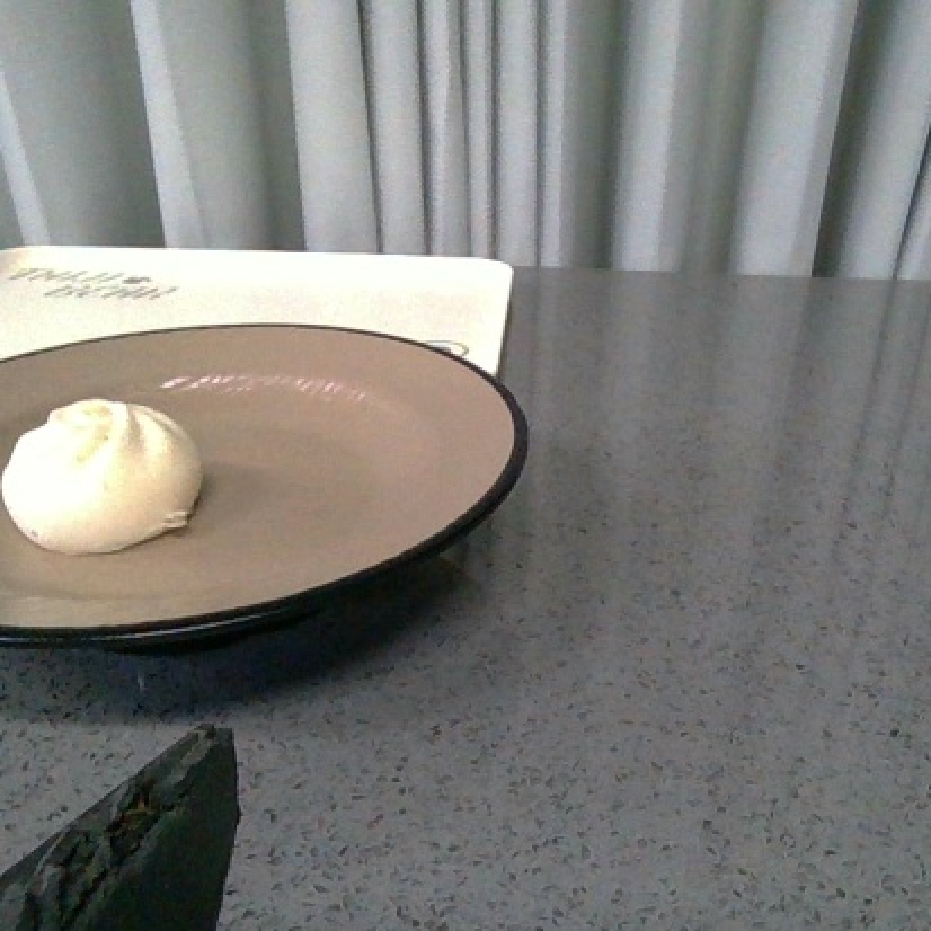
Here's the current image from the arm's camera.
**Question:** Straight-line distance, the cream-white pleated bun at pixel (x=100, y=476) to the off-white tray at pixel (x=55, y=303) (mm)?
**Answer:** Approximately 408 millimetres.

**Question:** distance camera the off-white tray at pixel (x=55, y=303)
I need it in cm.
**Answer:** Approximately 59.7 centimetres.

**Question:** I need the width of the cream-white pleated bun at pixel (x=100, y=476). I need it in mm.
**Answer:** It's about 57 millimetres across.

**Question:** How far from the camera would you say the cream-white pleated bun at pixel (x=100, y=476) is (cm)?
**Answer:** It's about 26.2 centimetres away.

